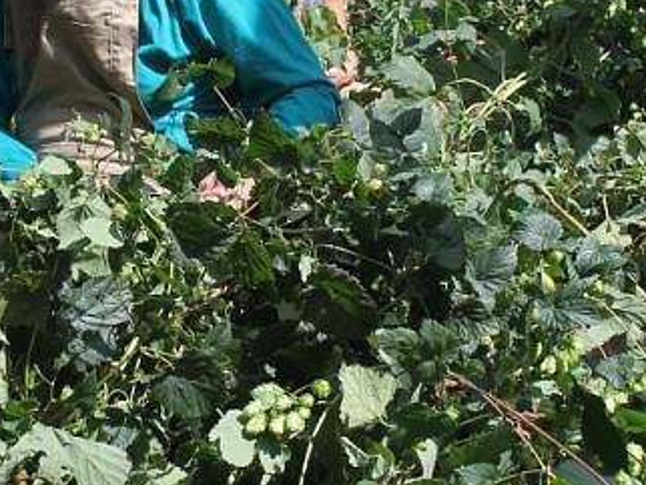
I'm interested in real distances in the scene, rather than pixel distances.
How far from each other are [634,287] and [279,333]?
63cm

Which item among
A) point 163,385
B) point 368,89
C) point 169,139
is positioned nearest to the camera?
point 163,385

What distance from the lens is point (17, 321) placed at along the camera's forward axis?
2.37 m

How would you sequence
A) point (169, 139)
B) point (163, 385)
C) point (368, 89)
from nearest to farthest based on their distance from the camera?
point (163, 385) → point (169, 139) → point (368, 89)

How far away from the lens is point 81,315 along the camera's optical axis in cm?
235

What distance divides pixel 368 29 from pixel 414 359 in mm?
2657

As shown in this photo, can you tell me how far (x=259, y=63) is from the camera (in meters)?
3.10

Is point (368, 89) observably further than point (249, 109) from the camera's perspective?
Yes

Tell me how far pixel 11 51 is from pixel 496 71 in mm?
1123

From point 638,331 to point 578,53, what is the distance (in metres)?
1.54

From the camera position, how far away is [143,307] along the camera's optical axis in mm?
2425

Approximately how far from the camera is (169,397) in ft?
7.73

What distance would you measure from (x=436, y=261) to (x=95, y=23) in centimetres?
102

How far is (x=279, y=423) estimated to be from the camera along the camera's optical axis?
2238 mm

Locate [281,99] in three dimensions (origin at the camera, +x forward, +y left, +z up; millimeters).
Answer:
(3094, 75, 260)

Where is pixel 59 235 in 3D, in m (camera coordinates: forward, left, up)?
(2.32, 0.36, 0.01)

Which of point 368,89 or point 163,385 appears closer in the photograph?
point 163,385

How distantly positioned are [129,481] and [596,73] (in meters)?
1.94

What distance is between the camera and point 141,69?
3.15 meters

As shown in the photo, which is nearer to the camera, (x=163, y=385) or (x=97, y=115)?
(x=163, y=385)

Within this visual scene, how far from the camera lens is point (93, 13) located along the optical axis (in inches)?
122

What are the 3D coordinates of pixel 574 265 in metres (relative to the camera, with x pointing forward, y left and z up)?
(2.46, -0.35, -0.03)

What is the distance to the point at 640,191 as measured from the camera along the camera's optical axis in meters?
3.25
